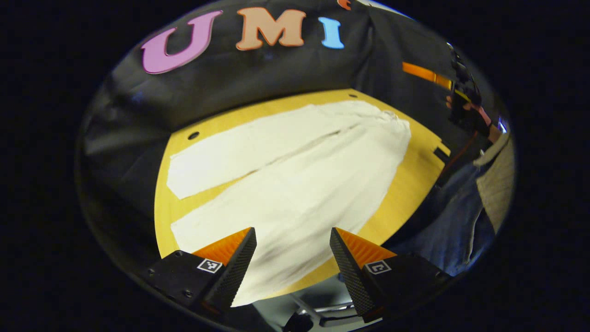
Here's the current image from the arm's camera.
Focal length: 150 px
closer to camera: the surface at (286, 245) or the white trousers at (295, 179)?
The surface at (286, 245) is the nearer one.
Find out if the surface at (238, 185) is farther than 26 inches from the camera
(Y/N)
N
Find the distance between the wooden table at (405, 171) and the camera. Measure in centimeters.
Maybe 29.7 centimeters.
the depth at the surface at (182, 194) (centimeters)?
I'd say 27.4 centimeters.
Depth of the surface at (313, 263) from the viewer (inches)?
I'd say 7.5 inches.
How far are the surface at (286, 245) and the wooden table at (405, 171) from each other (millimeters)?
That's roughly 333 millimeters.
